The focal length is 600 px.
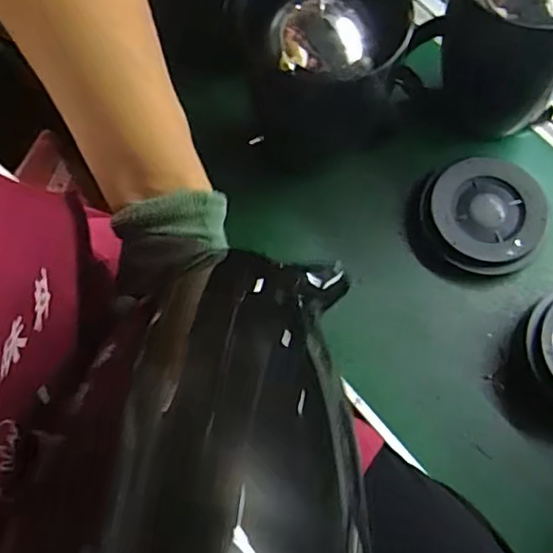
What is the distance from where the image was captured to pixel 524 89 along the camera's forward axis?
0.570 m

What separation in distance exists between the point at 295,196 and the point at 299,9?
0.184 metres

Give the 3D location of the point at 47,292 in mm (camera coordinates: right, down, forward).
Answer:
(-117, 8, 310)

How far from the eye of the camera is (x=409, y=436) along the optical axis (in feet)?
1.731

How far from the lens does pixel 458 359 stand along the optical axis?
54.8cm

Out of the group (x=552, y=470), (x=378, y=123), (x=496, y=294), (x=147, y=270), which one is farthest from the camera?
(x=378, y=123)

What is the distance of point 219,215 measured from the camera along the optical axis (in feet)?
1.119

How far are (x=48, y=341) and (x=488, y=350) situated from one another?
0.394 meters

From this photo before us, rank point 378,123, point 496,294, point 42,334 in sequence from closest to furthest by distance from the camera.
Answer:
point 42,334
point 496,294
point 378,123

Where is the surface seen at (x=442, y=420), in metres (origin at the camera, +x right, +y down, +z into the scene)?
(0.149, 0.129, 0.528)

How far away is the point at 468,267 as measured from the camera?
0.554 metres

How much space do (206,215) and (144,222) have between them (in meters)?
0.034

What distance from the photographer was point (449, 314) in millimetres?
565

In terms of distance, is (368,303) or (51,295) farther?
(368,303)

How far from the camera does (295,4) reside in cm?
48.4

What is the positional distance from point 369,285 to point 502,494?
220mm

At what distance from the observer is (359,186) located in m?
0.611

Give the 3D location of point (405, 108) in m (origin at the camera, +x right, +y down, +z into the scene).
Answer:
(0.137, -0.178, 0.636)

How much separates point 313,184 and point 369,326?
16.0 cm

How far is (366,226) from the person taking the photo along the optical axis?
1.964 ft

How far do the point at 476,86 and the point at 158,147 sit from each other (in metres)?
0.385

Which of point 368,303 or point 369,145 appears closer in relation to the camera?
point 368,303

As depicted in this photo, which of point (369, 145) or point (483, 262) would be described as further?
point (369, 145)
